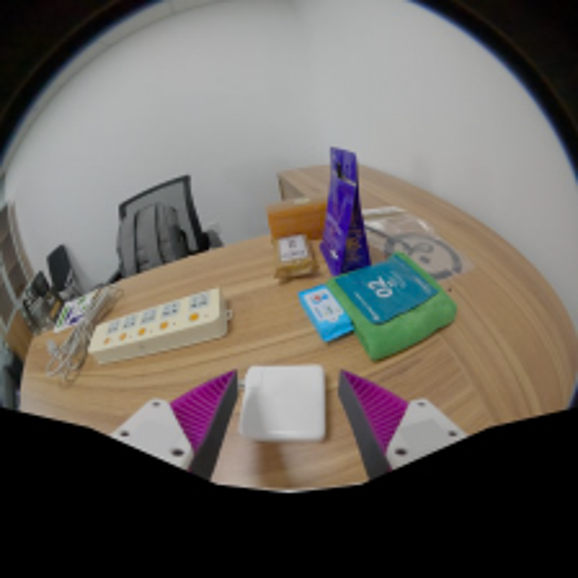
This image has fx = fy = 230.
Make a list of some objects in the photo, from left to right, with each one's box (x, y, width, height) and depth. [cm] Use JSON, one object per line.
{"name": "white power strip", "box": [88, 289, 144, 75], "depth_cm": 28.7}
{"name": "black office chair", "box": [108, 175, 114, 106], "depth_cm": 88.0}
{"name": "black backpack", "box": [116, 204, 72, 72], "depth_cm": 78.5}
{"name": "white power strip", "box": [240, 364, 85, 77], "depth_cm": 18.8}
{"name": "brown snack package", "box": [274, 235, 43, 46], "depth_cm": 36.5}
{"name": "blue packet", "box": [299, 284, 55, 57], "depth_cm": 26.5}
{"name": "purple bag", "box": [320, 147, 52, 129], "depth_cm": 32.1}
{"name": "green towel", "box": [328, 253, 129, 108], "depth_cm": 23.0}
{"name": "blue packet", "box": [335, 255, 104, 70], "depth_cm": 27.6}
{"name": "clear plastic bag", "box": [364, 206, 108, 75], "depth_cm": 44.3}

